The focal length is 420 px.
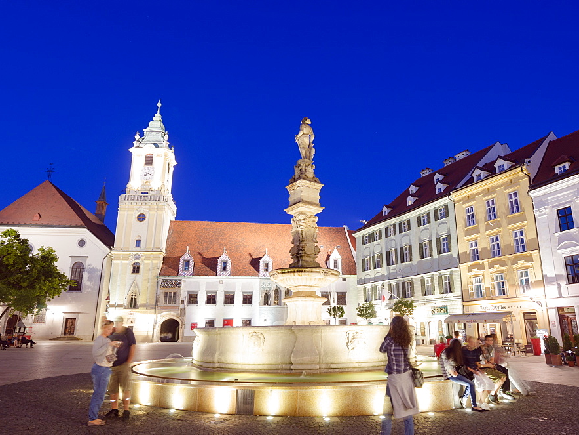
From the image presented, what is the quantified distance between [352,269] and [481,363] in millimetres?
41869

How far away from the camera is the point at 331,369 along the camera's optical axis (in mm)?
9494

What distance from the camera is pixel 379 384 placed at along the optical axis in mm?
7451

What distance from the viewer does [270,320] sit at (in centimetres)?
4620

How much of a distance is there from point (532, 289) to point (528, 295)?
53cm

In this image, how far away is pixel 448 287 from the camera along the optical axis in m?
34.2

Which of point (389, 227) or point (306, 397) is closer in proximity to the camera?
point (306, 397)

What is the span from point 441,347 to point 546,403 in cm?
873

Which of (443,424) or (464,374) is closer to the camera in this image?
(443,424)

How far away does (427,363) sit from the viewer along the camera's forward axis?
13.1 meters

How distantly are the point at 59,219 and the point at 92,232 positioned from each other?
382 centimetres

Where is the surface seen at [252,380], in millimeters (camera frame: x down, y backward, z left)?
(3254, -8364, 738)

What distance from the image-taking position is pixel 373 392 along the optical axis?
726 centimetres

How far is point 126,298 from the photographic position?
45.6 metres

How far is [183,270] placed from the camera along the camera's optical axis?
4711 cm

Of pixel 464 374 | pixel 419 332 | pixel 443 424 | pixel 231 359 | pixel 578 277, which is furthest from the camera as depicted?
pixel 419 332

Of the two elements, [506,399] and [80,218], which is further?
[80,218]

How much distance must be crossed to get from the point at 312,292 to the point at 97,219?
189ft

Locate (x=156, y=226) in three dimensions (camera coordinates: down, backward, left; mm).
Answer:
(991, -48628, 15358)

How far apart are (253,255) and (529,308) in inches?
1188

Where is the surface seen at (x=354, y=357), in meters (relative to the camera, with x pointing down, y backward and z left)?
(3.31, -9.87, -1.52)

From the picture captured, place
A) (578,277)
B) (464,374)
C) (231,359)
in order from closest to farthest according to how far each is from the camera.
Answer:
1. (464,374)
2. (231,359)
3. (578,277)

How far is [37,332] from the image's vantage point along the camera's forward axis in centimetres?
4363
